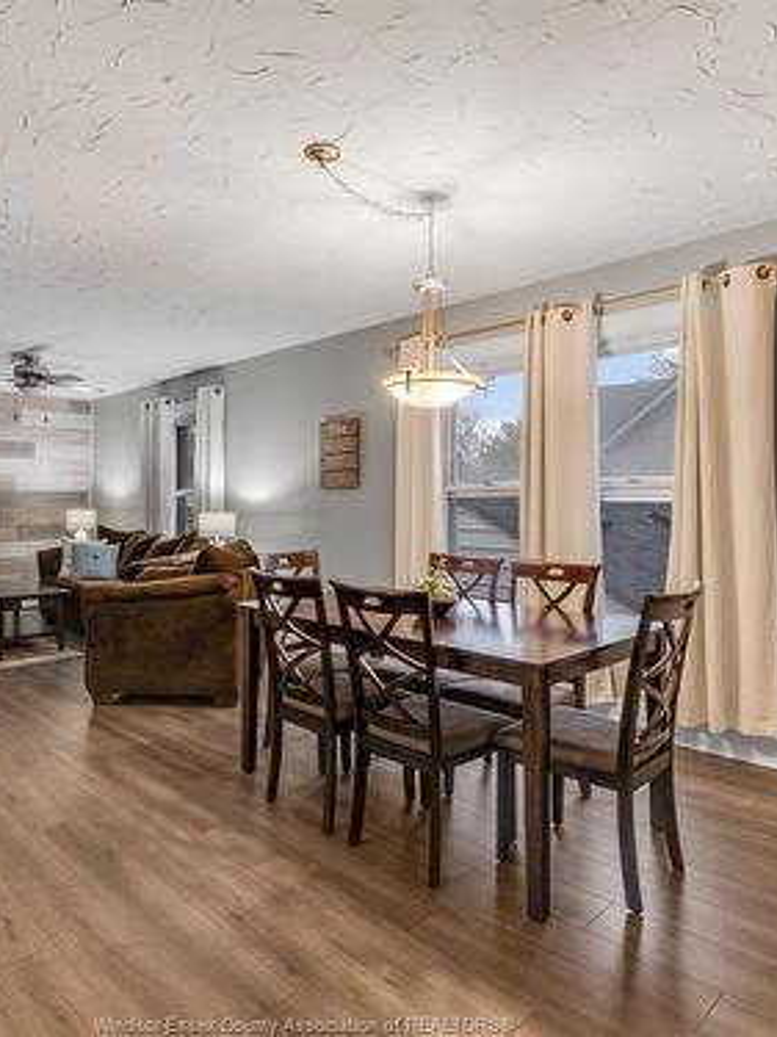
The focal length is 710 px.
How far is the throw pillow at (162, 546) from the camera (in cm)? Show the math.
Edges: (144, 557), (181, 537)
Physical size ≈ 39.8 cm
Size in the image = √((181 - 144)² + (557 - 537)²) = 42 px
Distance from the camera = focal length × physical size / size in the image = 710 × 39.8 / 42 = 672.8 cm
